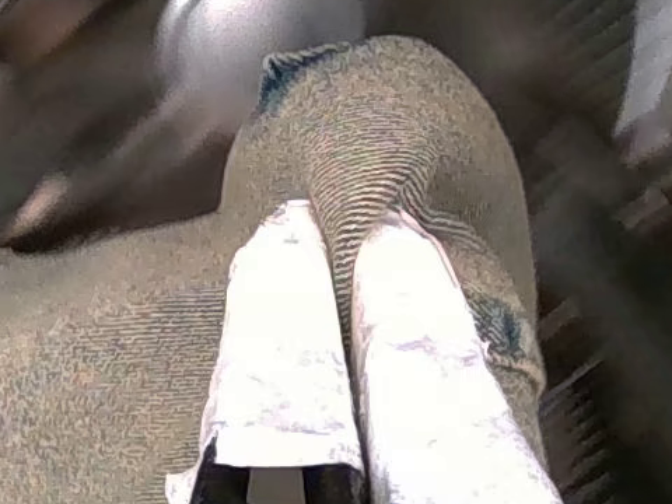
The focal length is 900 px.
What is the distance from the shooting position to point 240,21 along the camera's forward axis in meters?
0.565

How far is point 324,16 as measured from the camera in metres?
0.565

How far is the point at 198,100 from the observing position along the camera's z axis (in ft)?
1.917

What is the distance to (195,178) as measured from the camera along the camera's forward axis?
607 millimetres
